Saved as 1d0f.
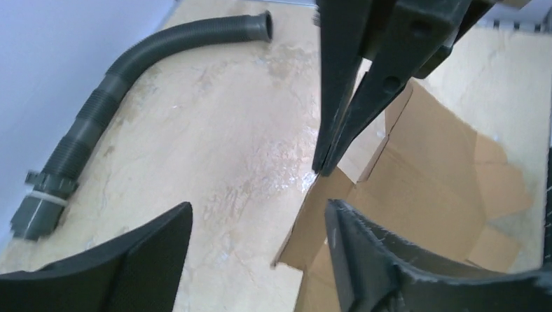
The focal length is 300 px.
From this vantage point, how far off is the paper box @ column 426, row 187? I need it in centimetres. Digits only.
30.7
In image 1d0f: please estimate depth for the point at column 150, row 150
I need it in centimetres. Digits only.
50.6
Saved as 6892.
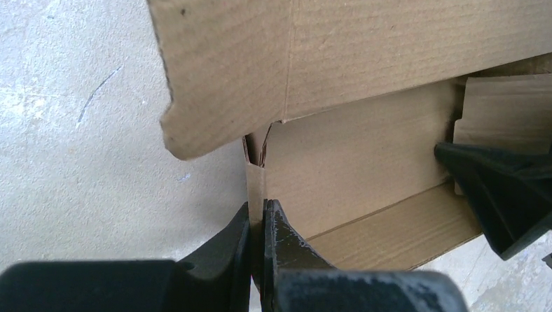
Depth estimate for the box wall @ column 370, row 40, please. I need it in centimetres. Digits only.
10.4
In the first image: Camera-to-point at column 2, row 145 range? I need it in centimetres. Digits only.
47.0
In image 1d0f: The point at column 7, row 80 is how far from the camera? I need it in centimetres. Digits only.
45.7
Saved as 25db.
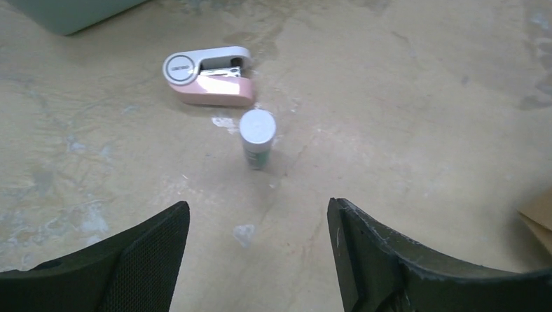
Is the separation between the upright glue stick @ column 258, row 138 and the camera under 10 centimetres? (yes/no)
No.
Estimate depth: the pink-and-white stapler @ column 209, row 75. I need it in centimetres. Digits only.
22.4
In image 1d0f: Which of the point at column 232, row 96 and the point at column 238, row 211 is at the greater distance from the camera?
point at column 232, row 96
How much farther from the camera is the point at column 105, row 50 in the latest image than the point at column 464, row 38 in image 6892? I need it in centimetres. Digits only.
13.0
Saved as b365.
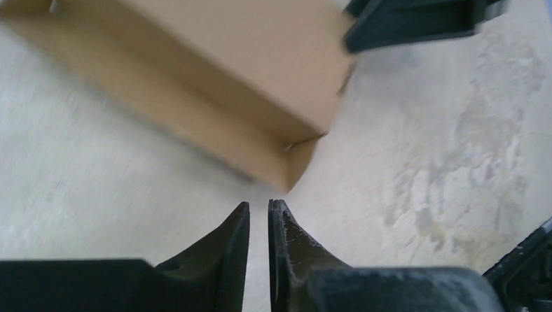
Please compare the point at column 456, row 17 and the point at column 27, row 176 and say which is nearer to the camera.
point at column 27, row 176
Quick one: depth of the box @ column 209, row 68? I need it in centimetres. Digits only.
17.4
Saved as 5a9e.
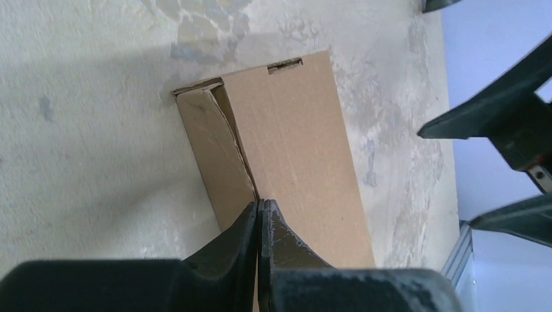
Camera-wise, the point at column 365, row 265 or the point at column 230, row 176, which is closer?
point at column 230, row 176
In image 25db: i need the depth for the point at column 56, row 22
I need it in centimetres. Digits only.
22.2
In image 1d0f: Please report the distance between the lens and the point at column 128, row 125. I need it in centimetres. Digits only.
54.1
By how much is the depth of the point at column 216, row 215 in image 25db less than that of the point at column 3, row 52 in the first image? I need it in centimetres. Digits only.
21.8
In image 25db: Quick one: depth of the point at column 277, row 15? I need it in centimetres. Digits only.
26.6
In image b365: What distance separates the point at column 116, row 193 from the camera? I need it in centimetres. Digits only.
18.2
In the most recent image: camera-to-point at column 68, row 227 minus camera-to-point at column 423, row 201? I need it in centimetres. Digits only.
-33.5
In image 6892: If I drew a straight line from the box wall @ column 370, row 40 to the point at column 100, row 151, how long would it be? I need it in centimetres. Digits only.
13.2
